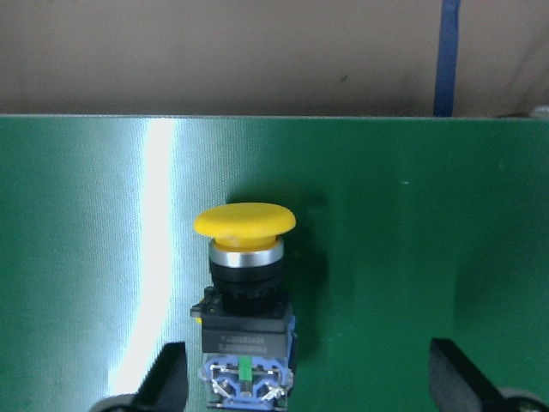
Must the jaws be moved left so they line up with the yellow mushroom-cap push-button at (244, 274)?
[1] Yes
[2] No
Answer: 1
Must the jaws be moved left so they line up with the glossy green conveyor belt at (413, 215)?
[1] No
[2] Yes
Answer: 1
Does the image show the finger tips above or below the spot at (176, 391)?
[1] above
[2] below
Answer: 1
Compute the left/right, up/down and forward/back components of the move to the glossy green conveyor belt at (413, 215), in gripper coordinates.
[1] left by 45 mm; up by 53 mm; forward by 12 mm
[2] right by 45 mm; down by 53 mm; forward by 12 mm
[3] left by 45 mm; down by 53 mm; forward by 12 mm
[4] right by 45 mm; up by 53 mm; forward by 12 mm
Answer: 4
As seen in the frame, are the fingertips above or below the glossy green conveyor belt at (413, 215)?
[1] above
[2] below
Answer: 2
